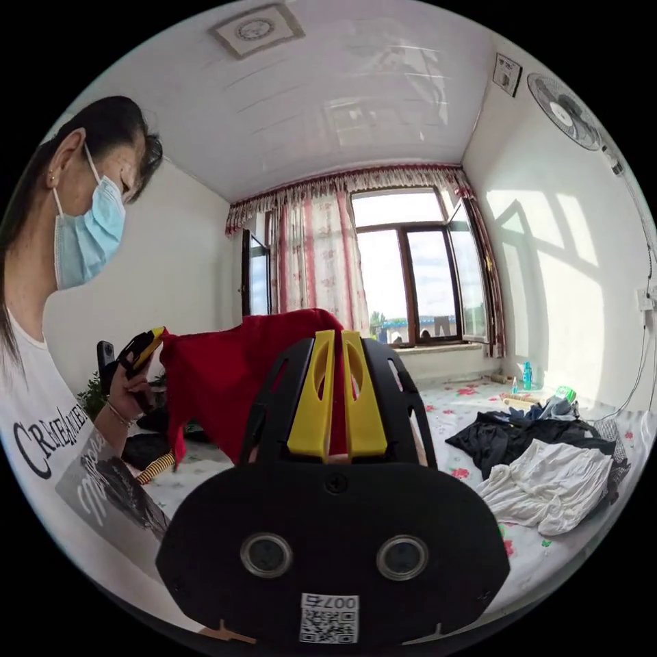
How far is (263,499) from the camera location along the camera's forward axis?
0.040 meters

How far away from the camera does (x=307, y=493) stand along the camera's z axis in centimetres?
4.2

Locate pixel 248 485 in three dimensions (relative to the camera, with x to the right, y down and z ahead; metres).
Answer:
(-0.023, 0.044, 0.042)

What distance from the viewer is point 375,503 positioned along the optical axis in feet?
0.127

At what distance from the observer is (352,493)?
4.1cm

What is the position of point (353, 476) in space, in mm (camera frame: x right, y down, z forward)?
(7, 41, 46)

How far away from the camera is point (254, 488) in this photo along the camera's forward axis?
0.139ft

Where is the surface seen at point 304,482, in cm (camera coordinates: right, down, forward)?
(-0.7, 4.2, 4.5)

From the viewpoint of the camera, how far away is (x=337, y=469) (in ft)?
0.157

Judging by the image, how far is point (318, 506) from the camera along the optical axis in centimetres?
3.9

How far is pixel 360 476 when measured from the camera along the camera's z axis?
45 mm

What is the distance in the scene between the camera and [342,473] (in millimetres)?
46
